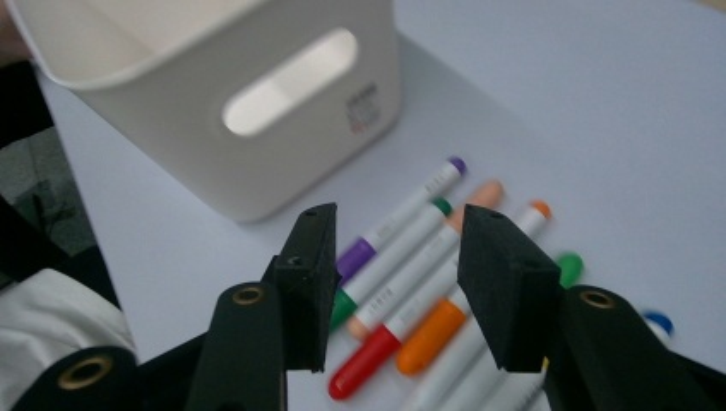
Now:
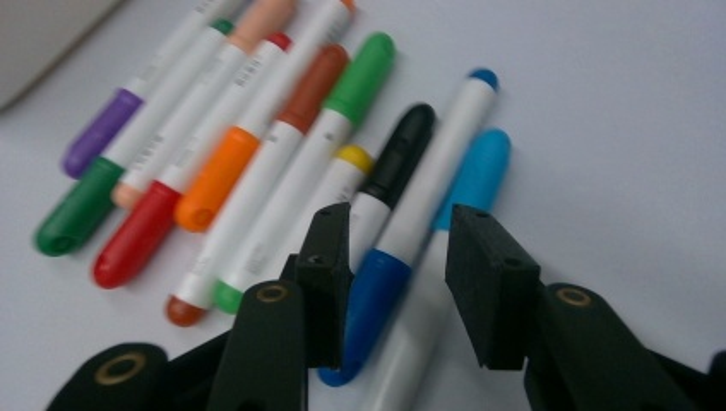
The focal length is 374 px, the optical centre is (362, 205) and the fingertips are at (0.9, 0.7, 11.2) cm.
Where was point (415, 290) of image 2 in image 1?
out of view
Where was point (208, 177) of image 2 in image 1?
[422, 336]
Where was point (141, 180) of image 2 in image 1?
[371, 320]
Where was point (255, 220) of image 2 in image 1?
[457, 385]
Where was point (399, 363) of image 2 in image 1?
out of view
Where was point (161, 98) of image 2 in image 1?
[390, 256]
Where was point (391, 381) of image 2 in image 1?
out of view
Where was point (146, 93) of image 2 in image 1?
[379, 247]
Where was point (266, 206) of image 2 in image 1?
[465, 375]
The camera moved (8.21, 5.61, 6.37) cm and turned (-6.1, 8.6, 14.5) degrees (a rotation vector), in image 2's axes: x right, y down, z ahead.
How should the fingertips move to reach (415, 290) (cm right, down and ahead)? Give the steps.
Match in image 1: out of view, so can't triangulate
Estimated depth ≈ 13.1 cm
Right of the camera = (x - centre x) * depth / focal length = (415 - 362) * 13.1 / 374 = 1.9 cm
Down from the camera = (y - centre y) * depth / focal length = (290 - 205) * 13.1 / 374 = 3.0 cm
From the fingertips = (right, down, depth) - fingertips = (1.9, 3.0, 13.1) - (0.9, 0.7, 11.2) = (1.0, 2.3, 1.9) cm
Would closing now pinch that exact spot? no
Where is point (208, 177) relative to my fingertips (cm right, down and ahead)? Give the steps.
Match in image 1: (422, 336)
Lens distortion: small
Corrected for the turn = (422, 336) rotated by (6.1, -8.6, -14.5) degrees = (389, 280)
Shift in x = 389 - 208 = 181 px
Pixels from centre = 389 - 362 = 27 px
Depth = (focal length * move right - pixels from centre * move ahead) / shift = (374 * 8.21 - 27 * 6.37) / 181 = (3070.54 - 171.99) / 181 = 2898.55 / 181 = 16.0 cm
Right of the camera = (x - centre x) * depth / focal length = (208 - 362) * 16.0 / 374 = -6.6 cm
Down from the camera = (y - centre y) * depth / focal length = (177 - 205) * 16.0 / 374 = -1.2 cm
From the fingertips = (right, down, depth) - fingertips = (-6.6, -1.2, 16.0) - (0.9, 0.7, 11.2) = (-7.5, -1.9, 4.8) cm
Would closing now pinch that exact spot? no
